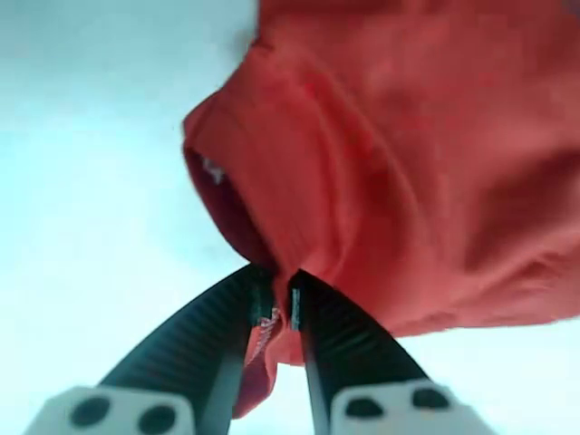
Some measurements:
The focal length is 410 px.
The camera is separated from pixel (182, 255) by 172 mm.
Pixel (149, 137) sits 150 mm from the camera.
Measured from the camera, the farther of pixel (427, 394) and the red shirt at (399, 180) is the red shirt at (399, 180).
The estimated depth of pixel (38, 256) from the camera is 172 mm.
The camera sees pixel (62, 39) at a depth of 136 mm.
